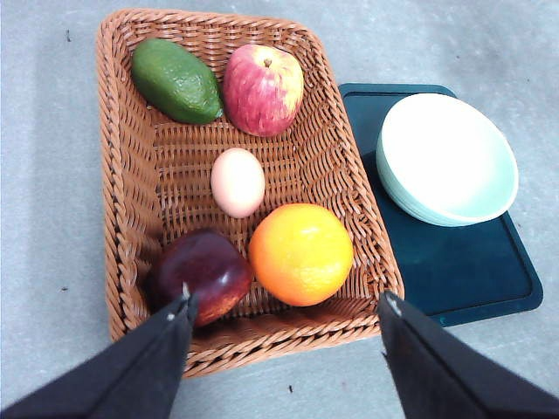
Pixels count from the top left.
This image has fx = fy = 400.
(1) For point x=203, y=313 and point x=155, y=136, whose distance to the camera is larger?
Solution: point x=155, y=136
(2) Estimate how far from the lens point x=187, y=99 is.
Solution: 33cm
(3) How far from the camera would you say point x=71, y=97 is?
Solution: 36cm
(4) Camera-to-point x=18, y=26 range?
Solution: 38cm
